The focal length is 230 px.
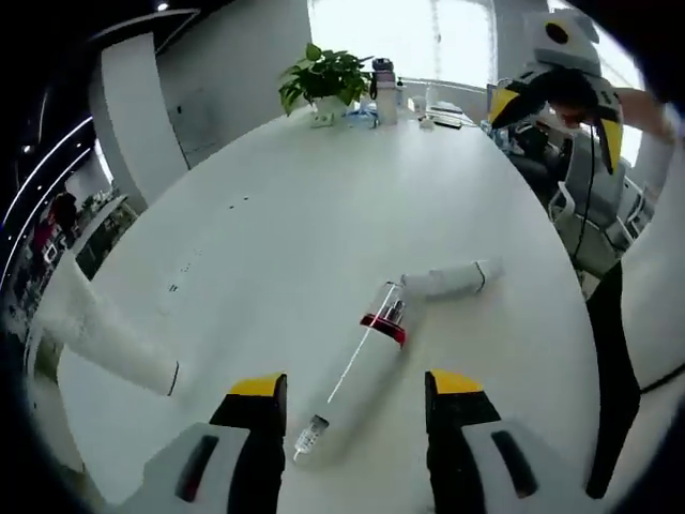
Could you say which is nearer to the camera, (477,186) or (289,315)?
(289,315)

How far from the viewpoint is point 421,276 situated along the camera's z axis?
0.687 ft

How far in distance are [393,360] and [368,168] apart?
378 mm

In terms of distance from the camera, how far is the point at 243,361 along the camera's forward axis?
19.6 centimetres

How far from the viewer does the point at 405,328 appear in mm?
205

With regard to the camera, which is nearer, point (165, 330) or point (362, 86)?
point (165, 330)

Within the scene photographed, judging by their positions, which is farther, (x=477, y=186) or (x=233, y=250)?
(x=477, y=186)

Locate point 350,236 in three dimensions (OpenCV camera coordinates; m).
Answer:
(-0.002, -0.047, 0.296)

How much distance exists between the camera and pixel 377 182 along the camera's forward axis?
38.6cm

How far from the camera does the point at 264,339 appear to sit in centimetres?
21.0

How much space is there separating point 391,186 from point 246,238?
25.6cm

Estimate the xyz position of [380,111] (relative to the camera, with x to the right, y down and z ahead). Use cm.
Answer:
(9.9, -56.0, 64.5)

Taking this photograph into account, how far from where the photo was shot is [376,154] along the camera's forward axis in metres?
0.480

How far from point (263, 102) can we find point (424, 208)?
255.0 cm

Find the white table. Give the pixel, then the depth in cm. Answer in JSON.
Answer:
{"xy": [321, 205], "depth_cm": 35.4}

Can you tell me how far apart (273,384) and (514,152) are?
168.2 centimetres

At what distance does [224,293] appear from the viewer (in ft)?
0.837

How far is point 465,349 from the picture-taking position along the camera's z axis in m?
0.181

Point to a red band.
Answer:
[390,328]
